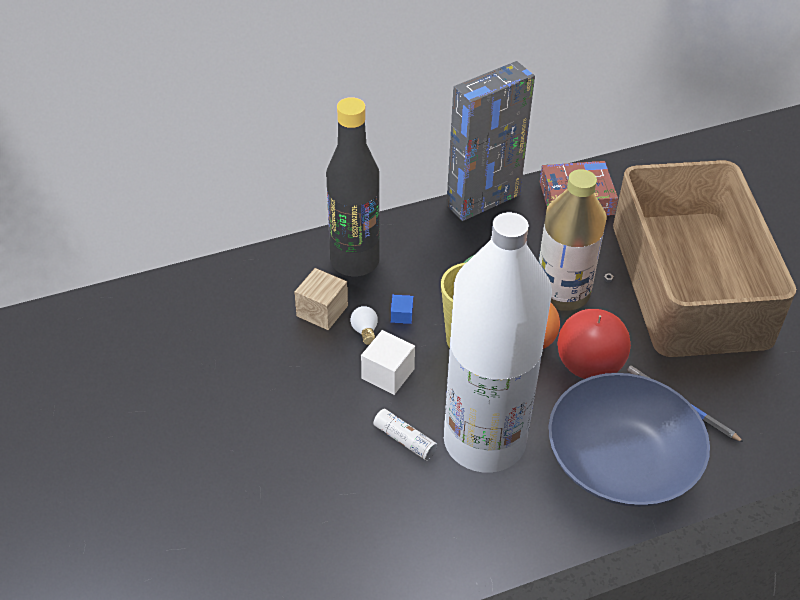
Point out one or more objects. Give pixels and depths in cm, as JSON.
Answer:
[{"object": "box", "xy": [488, 139], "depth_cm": 131.9}, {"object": "bottle", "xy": [573, 241], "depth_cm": 121.3}]

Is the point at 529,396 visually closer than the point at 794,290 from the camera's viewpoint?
Yes

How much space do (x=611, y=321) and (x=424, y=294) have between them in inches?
9.18

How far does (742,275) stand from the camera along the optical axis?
133.4 cm

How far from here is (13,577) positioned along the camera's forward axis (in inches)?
41.60

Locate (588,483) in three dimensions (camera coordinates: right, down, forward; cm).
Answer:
(19.1, 18.6, 112.2)

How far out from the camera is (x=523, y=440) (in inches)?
44.59

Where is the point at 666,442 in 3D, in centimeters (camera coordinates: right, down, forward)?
(27.9, 14.9, 116.3)

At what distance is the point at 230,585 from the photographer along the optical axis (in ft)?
3.458

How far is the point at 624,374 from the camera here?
118.1 centimetres

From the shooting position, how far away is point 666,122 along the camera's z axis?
8.218 ft

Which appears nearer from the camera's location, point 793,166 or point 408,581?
point 408,581

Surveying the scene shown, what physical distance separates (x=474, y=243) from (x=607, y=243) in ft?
0.541

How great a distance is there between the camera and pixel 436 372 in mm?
1231

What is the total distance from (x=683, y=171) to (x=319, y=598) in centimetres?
67.8

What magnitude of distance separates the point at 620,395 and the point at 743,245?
282 millimetres

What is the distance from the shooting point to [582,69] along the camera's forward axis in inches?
103.77

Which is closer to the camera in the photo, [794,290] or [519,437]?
[519,437]
